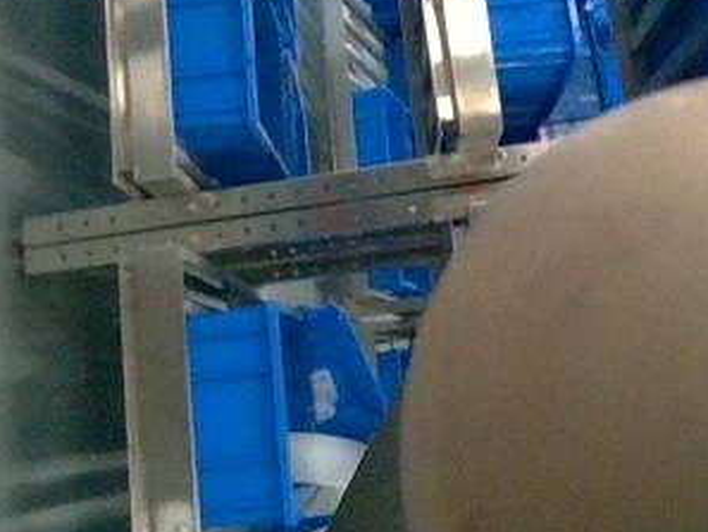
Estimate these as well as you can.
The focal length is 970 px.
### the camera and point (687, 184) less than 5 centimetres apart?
no

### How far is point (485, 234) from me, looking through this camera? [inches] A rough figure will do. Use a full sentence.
The range from the camera to point (485, 234) is 3 inches.

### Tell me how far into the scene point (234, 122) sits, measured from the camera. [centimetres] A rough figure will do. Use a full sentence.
Point (234, 122) lies at roughly 162 centimetres from the camera.

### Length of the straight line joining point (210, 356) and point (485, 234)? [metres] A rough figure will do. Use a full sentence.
A string stretched from point (210, 356) to point (485, 234) would measure 1.53 metres.

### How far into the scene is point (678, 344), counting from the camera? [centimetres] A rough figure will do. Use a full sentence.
The estimated depth of point (678, 344) from the camera is 6 centimetres.

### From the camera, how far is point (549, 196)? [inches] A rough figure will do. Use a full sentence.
The camera sees point (549, 196) at a depth of 3 inches.

